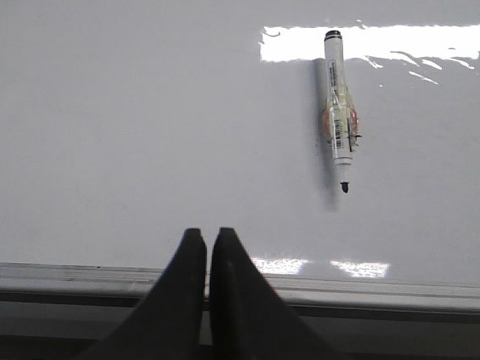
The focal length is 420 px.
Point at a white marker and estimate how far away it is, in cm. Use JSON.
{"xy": [341, 121], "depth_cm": 34.0}
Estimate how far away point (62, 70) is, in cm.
37.4
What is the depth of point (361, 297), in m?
0.31
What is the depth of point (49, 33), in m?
0.39
